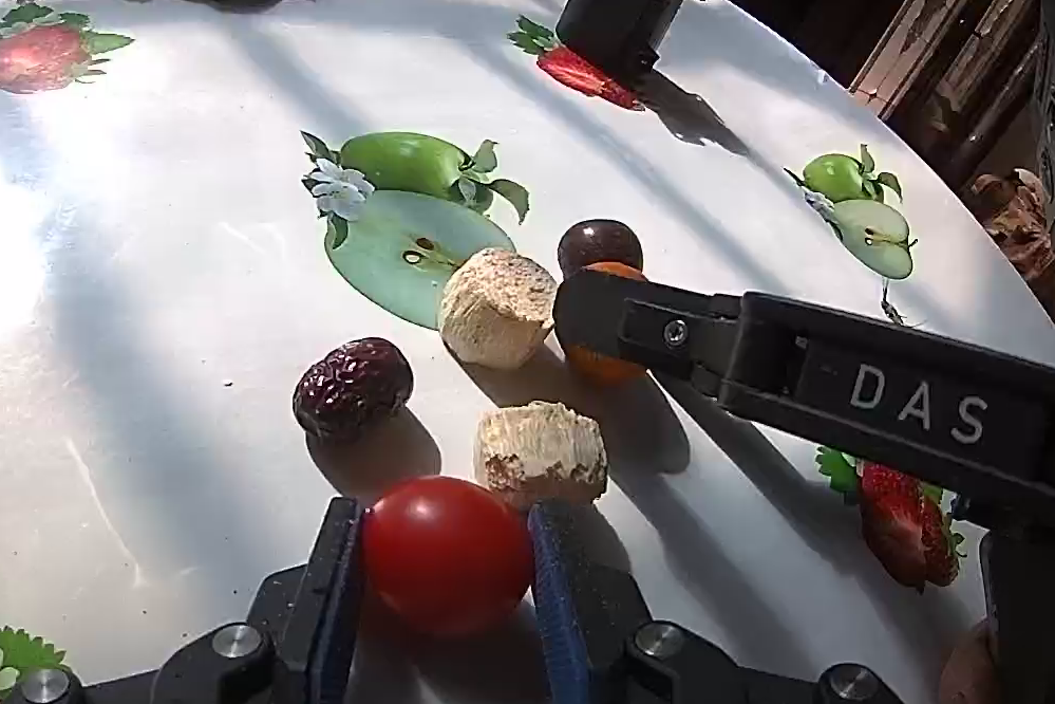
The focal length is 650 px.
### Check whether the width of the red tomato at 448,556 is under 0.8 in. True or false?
False.

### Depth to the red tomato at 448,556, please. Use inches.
4.2 in.

